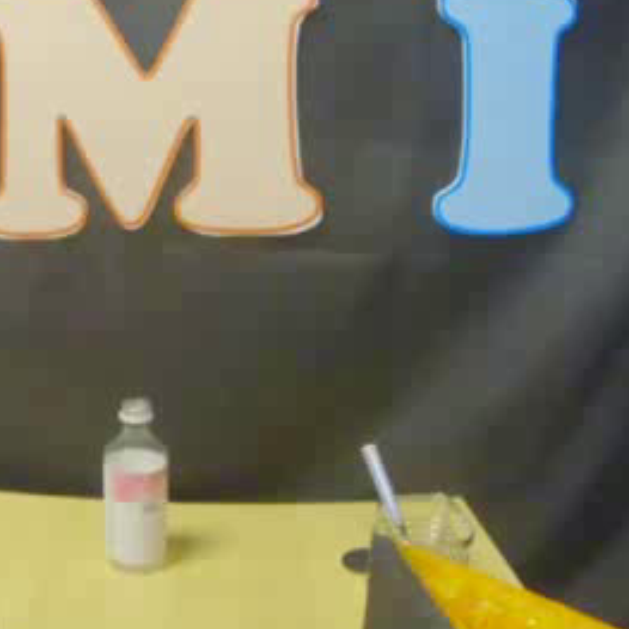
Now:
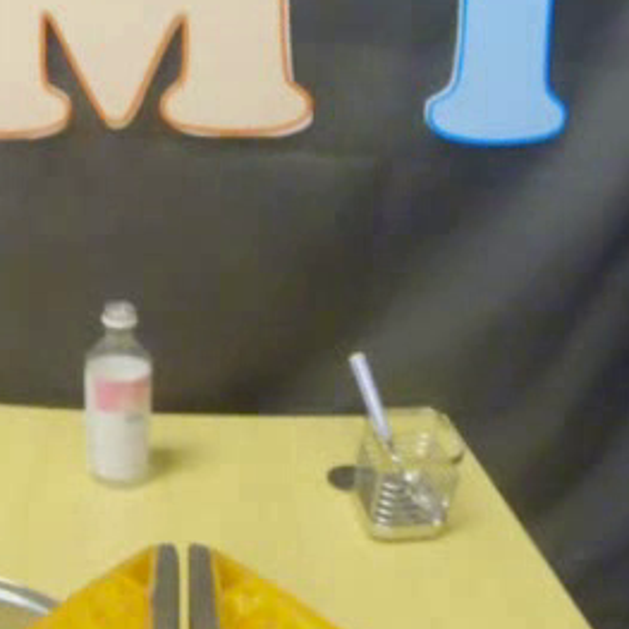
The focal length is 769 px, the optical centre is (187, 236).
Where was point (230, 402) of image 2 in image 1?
[246, 492]
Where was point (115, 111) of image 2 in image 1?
[130, 212]
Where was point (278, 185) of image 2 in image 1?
[291, 282]
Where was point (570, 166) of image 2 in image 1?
[578, 251]
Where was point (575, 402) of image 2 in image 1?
[588, 482]
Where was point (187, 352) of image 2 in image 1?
[203, 446]
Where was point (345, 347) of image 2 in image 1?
[358, 438]
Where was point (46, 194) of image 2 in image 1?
[65, 293]
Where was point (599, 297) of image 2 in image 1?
[610, 378]
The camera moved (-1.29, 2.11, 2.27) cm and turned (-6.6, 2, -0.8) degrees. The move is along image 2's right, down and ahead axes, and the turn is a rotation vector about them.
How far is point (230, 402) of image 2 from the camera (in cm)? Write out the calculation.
Match in image 1: (246, 492)
Lens distortion: too large to triangulate
Estimated depth ≈ 88.9 cm
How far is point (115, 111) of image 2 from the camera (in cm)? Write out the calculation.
Match in image 1: (130, 212)
Lens distortion: too large to triangulate
Estimated depth ≈ 80.4 cm
